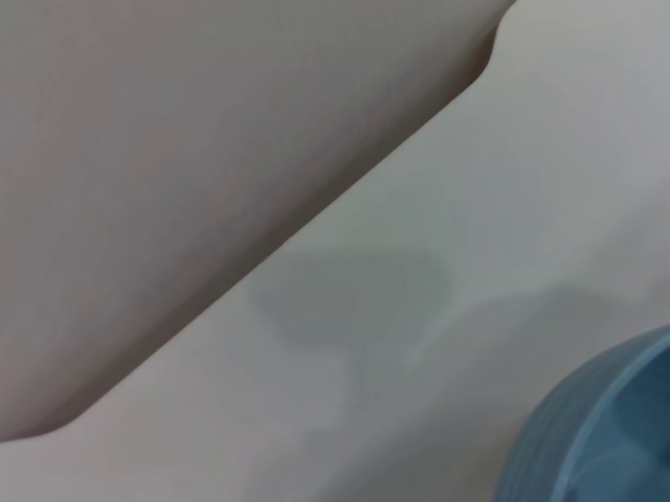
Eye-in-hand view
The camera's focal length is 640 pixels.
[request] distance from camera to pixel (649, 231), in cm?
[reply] Roughly 33.4 cm.
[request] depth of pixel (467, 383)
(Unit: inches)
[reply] Roughly 12.4 in.
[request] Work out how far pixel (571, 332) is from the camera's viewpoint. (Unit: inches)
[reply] Roughly 12.5 in.
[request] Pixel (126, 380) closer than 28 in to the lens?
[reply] Yes.
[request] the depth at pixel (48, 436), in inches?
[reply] Roughly 13.3 in.
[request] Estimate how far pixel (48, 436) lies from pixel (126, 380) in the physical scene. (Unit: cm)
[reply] Roughly 4.8 cm.
